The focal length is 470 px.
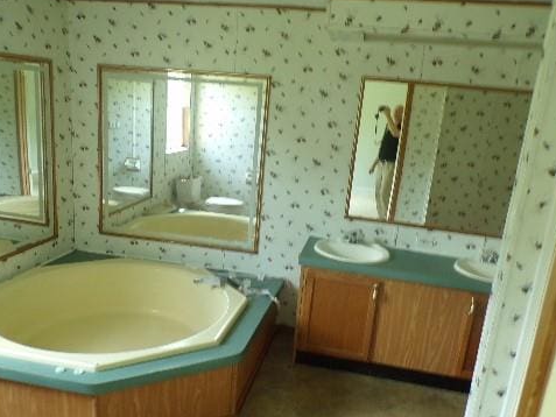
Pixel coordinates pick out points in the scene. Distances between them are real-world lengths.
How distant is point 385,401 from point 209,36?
258cm

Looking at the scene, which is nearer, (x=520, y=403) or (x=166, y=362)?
(x=520, y=403)

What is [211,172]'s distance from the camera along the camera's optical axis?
11.2 feet

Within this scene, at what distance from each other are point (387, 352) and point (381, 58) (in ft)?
6.03

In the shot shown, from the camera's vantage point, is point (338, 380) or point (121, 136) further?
point (121, 136)

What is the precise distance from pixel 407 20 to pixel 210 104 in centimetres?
137

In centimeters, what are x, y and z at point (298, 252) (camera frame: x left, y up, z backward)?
(-15, -31, -333)

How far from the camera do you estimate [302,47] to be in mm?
3061

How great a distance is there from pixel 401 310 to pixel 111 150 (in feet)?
7.69

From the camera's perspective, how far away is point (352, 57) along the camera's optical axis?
3.01 metres

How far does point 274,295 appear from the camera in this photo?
122 inches

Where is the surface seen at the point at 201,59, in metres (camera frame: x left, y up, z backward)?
(0.52, 0.99, -3.19)

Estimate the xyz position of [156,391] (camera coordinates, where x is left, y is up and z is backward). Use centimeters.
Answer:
(58, -88, -220)

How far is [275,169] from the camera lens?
3258 mm

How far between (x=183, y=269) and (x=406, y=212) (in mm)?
1600

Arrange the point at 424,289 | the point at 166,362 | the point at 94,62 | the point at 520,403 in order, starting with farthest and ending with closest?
the point at 94,62
the point at 424,289
the point at 166,362
the point at 520,403

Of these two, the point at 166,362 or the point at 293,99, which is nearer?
the point at 166,362

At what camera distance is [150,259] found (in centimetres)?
356

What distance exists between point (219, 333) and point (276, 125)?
4.79 feet

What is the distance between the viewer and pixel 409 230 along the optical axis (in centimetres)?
315

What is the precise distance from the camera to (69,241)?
3.59 metres

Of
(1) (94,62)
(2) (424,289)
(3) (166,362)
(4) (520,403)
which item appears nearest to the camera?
(4) (520,403)

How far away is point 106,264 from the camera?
3361mm
